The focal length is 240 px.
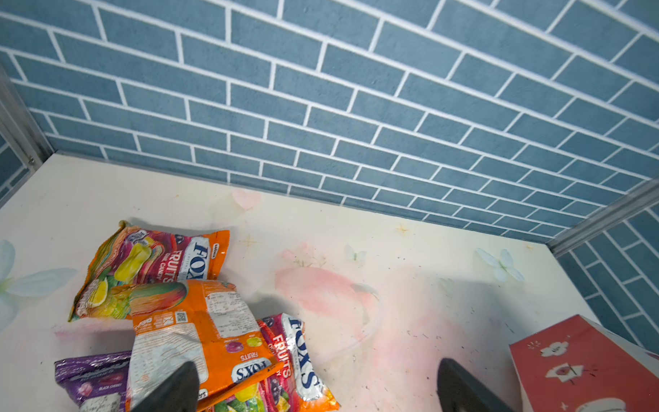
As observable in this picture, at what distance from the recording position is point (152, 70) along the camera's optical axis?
0.349 m

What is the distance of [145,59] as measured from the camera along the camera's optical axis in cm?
33.9

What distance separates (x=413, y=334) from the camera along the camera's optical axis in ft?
1.271

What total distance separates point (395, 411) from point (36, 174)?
0.623m

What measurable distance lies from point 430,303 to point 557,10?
0.416 meters

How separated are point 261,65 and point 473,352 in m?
0.540

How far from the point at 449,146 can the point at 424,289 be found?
25.3cm

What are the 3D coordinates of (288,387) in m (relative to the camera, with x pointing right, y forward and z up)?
(-0.045, 0.247, -0.186)

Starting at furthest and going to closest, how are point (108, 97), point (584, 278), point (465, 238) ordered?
point (584, 278)
point (465, 238)
point (108, 97)

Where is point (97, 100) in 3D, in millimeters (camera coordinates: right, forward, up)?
(-356, 370, 150)

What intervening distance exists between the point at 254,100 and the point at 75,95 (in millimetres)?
264

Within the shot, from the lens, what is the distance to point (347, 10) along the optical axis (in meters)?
0.324

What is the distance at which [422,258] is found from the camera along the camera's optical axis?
0.504 metres

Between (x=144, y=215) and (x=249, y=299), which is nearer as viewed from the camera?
(x=249, y=299)

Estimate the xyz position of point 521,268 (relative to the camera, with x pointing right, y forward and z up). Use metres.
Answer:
(0.454, 0.590, -0.143)

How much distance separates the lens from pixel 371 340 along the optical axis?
0.359 metres

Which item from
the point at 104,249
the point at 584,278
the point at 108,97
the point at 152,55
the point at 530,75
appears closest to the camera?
the point at 104,249

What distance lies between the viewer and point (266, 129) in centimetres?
42.5

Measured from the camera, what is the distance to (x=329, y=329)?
1.143 feet

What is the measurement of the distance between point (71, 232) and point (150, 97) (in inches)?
8.42

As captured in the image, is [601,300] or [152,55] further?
[601,300]

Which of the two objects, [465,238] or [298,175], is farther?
[465,238]

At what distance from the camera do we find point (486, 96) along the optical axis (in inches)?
16.26
